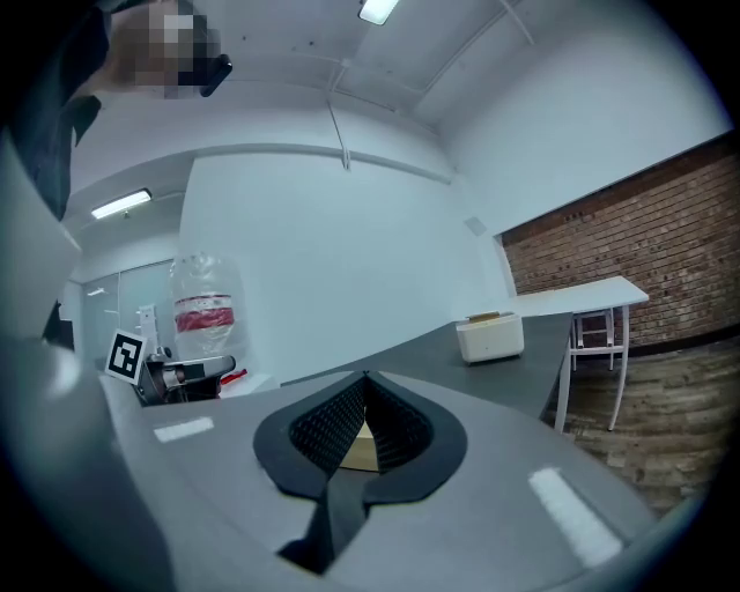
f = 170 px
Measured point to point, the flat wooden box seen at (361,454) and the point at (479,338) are 18 in apart.
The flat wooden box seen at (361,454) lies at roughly 9 in from the camera.
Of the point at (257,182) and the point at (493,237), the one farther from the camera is the point at (493,237).
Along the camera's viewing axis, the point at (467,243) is 62 in out.
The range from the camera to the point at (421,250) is 49 in.
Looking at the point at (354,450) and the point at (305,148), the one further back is the point at (305,148).
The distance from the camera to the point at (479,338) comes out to 19 in.
